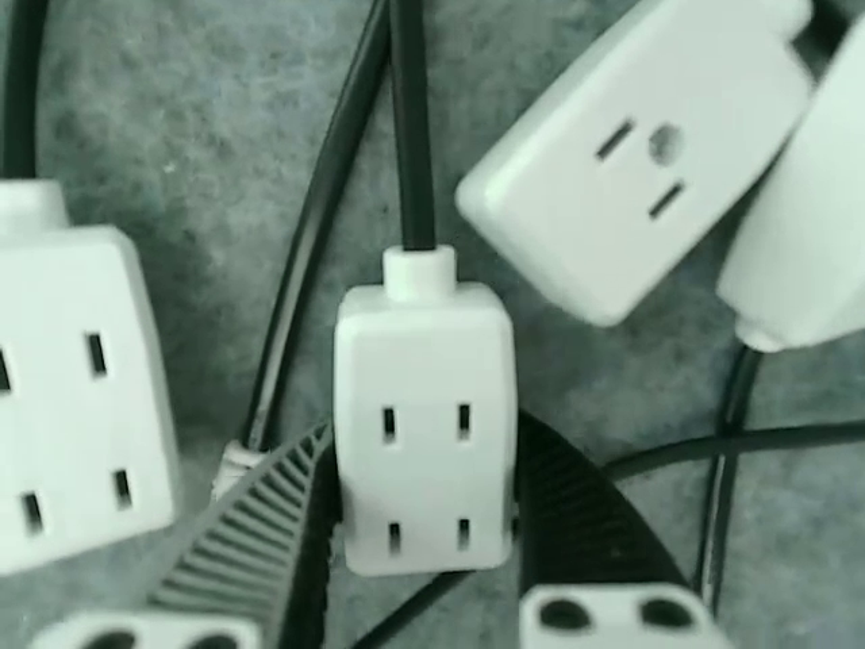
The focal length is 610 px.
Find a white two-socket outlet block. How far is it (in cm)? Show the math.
Pixel: (88, 446)
Edge pixels: (90, 227), (90, 548)
Size in the image = 548 − 227 = 321 px
True size ≈ 4.9 cm
Depth = focal length × true size ÷ size in the image = 610 × 4.9 ÷ 321 = 9.3 cm
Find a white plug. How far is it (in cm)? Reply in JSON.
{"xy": [425, 381], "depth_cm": 9.4}
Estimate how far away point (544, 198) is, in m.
0.085
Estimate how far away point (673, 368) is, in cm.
12.4
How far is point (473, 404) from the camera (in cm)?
9.6
